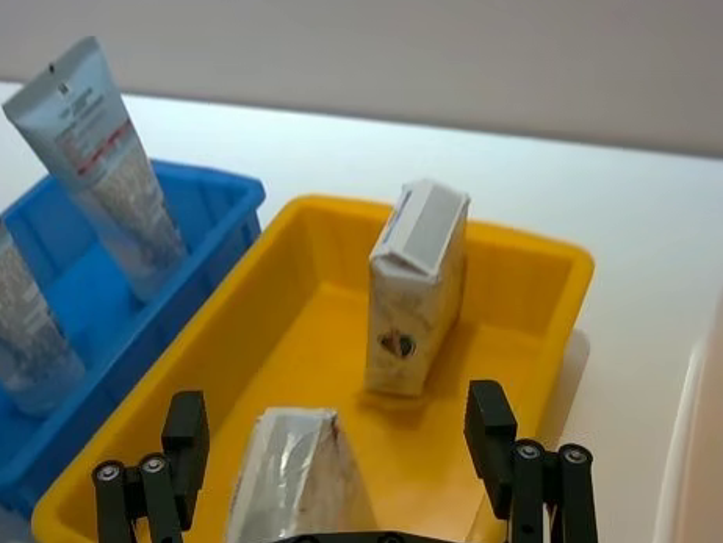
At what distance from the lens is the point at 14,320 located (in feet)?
1.046

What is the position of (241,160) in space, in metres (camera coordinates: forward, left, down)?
(0.549, 0.107, -0.099)

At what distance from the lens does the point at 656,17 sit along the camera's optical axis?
1.424 feet

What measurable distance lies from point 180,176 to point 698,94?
369mm

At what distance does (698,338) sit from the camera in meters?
0.365

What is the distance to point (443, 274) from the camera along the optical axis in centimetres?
29.3

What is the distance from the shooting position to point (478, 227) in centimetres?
34.4

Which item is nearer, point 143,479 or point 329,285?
point 143,479

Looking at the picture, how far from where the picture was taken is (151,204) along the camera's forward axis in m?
0.374

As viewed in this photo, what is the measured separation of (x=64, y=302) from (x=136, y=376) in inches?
6.14

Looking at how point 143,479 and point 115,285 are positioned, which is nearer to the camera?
point 143,479

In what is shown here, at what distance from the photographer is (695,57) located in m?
0.443

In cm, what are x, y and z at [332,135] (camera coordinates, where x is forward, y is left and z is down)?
(55.6, 2.7, -12.1)

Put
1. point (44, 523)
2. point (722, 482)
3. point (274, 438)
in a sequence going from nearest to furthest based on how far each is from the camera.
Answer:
point (722, 482) < point (274, 438) < point (44, 523)

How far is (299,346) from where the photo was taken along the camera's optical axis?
385mm

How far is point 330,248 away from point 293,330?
0.191 feet

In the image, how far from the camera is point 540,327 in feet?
1.179

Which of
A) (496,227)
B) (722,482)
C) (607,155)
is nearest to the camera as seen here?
(722,482)

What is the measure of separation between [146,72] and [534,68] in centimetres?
38.9

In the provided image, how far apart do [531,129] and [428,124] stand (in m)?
0.088

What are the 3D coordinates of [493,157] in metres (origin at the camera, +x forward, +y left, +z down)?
(0.507, -0.104, -0.091)

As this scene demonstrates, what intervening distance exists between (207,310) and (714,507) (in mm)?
237

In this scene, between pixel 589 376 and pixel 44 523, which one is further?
pixel 589 376
